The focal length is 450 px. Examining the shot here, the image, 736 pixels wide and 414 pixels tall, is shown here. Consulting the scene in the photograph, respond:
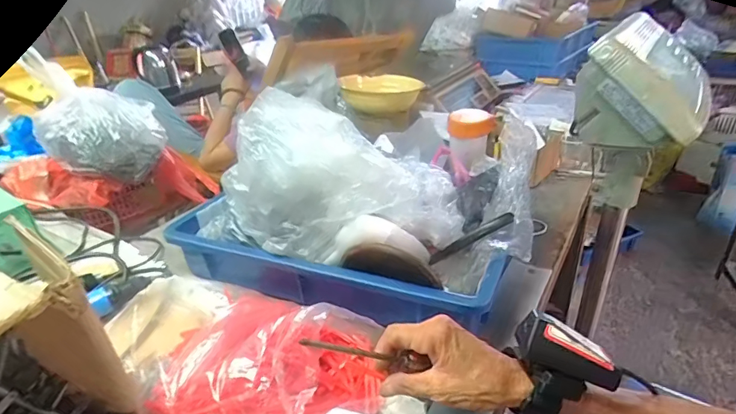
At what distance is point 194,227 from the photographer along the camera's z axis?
61.8 cm

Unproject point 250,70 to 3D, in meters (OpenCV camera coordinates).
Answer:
(-0.363, -0.422, 1.373)

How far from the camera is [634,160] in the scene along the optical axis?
66.6cm

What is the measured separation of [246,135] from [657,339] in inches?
51.76

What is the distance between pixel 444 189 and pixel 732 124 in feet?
6.244

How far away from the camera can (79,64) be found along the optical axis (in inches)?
40.21

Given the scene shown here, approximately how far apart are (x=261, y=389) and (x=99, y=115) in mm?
717

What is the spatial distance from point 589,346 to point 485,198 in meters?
0.315

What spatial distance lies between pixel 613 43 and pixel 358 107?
59.9 cm

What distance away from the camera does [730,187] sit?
1.561m

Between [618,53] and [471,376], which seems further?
[618,53]

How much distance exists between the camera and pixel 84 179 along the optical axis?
854mm

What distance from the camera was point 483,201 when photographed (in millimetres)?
611

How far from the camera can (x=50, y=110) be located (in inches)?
34.99

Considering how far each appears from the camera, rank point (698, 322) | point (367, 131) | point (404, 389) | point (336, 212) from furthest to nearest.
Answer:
point (698, 322), point (367, 131), point (336, 212), point (404, 389)

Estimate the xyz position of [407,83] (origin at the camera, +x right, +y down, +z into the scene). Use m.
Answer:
(0.090, -0.282, 1.016)

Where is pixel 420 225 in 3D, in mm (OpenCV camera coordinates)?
(62, 22, 528)

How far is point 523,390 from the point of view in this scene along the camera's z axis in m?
0.328

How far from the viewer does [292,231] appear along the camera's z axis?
20.49 inches

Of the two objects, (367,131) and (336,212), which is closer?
(336,212)

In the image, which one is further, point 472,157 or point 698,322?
point 698,322

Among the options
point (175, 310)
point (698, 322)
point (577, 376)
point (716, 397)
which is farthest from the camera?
point (698, 322)

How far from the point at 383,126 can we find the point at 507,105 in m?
0.363
